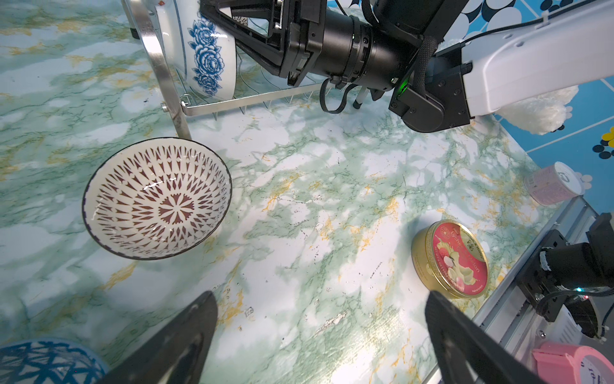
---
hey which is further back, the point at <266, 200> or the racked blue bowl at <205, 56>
the point at <266, 200>

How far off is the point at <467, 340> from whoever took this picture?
6.9 cm

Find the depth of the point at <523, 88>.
18.7 cm

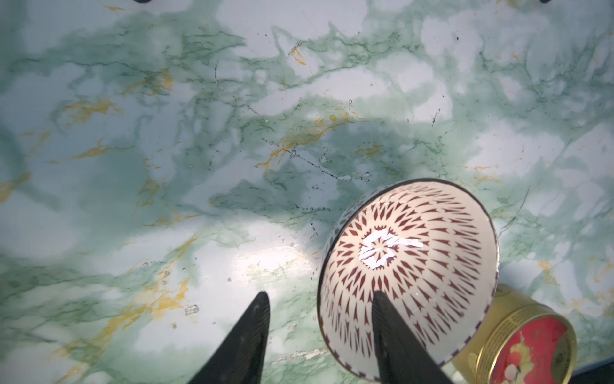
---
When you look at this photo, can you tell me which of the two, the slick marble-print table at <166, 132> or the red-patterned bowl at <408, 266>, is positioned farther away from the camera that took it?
the red-patterned bowl

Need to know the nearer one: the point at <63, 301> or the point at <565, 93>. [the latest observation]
the point at <63, 301>

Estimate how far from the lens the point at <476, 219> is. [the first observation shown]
40.3 cm

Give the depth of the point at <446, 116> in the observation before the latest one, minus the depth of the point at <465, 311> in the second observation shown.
7.8 cm

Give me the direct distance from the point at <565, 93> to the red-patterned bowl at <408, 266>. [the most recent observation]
22.1 cm

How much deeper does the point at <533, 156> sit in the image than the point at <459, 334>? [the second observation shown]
6.8 cm

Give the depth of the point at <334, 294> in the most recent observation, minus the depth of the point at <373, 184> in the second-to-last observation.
-21.9 cm

